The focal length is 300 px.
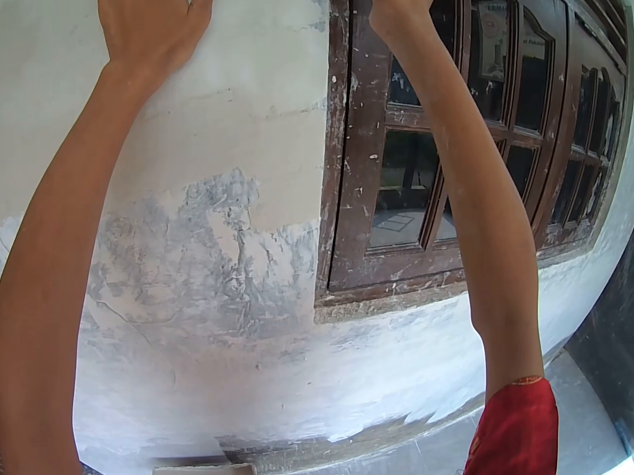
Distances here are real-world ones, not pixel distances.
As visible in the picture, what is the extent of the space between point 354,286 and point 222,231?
252 millimetres

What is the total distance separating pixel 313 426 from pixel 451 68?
0.882 m

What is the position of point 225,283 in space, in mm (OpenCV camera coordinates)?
(-118, 61, 376)

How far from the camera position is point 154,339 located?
40.1 cm

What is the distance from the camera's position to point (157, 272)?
1.110ft

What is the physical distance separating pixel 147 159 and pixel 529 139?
0.618 metres

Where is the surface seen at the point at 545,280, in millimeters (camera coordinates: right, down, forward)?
(697, 123, 708)

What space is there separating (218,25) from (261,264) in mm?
282

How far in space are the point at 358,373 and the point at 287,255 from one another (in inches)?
15.16

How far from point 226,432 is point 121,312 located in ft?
1.718

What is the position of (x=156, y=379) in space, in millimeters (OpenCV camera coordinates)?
(-293, 271, 461)

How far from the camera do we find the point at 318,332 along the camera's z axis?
48.0 cm

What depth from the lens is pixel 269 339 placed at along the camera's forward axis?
17.93 inches

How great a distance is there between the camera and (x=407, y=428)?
1.102 metres

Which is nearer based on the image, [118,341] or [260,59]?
[260,59]

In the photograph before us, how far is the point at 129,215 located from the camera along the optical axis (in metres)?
0.289

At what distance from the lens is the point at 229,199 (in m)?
0.319

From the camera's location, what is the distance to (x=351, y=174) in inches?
15.03

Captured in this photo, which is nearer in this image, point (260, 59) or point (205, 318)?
point (260, 59)

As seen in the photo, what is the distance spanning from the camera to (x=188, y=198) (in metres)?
0.303
